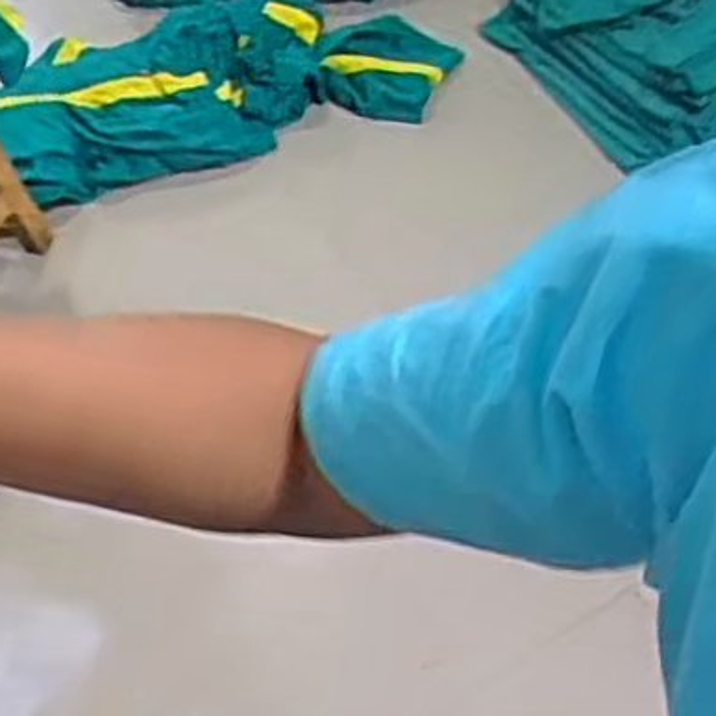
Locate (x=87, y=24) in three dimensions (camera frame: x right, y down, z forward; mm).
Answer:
(-466, -575, 2039)

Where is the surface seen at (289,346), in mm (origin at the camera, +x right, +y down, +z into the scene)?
(-29, -5, 500)

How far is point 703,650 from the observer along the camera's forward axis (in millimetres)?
340

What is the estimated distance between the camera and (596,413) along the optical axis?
1.138ft

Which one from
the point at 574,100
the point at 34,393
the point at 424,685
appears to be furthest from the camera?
the point at 574,100

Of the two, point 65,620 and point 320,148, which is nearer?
point 65,620

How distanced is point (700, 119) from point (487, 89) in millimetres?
307

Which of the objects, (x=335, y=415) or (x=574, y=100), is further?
(x=574, y=100)

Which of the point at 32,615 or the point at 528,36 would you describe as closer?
the point at 32,615

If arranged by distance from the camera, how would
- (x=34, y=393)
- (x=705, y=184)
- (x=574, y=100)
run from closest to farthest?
(x=705, y=184) < (x=34, y=393) < (x=574, y=100)

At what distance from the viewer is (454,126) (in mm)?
1744

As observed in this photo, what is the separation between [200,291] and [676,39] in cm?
75.8

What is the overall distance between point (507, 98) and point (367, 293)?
352 millimetres

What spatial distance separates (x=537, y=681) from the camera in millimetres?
1155

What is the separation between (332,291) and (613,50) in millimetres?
530

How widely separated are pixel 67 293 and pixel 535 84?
73.3 cm

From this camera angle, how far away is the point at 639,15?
1677mm

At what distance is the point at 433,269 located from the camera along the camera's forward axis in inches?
70.91

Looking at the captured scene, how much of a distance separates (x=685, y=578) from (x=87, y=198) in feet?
4.70

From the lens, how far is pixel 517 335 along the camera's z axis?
381 millimetres

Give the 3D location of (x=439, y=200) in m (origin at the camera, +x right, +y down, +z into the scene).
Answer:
(0.120, -0.232, 1.753)

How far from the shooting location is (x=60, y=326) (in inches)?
17.25

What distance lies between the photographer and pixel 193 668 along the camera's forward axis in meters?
1.25
